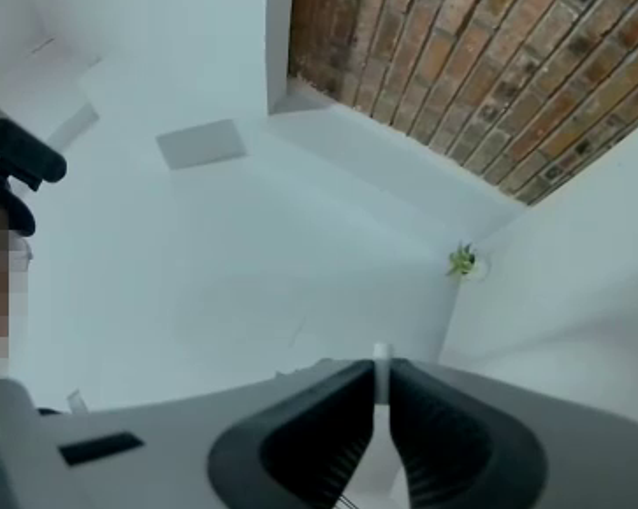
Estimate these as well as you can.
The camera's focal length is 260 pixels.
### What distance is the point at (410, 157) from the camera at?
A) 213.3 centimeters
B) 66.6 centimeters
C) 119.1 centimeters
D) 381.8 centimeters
B)

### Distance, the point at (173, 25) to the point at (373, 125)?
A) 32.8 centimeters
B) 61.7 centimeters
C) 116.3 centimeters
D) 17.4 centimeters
B)

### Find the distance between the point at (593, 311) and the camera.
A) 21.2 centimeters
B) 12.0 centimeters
A)

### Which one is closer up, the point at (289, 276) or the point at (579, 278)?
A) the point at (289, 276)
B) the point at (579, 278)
B)

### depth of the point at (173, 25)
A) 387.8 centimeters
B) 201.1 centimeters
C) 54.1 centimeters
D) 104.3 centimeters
C)

